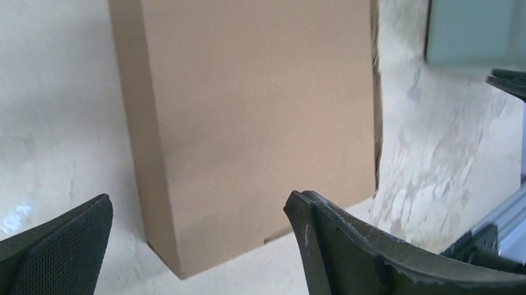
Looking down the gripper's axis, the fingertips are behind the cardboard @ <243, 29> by 10.1 centimeters.
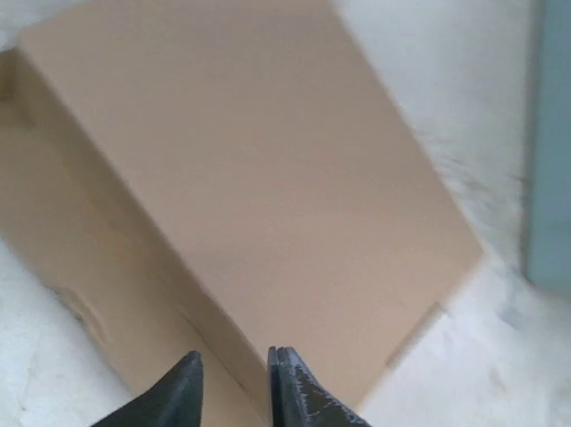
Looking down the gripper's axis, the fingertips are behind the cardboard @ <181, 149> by 13.5 centimeters.
